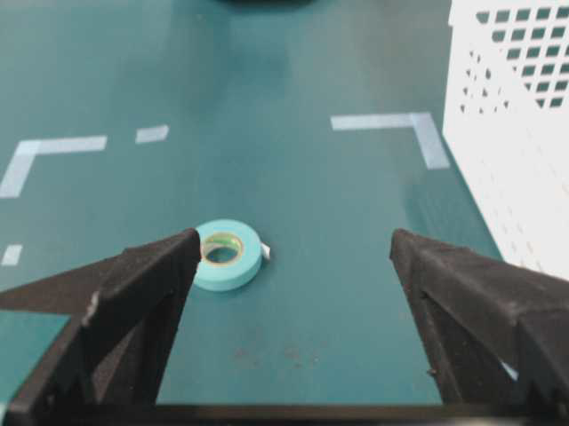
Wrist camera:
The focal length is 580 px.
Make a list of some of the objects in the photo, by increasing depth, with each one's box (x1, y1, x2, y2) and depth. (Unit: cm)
1. white plastic basket: [444, 0, 569, 279]; 34.3 cm
2. teal tape roll: [194, 219, 261, 292]; 39.6 cm

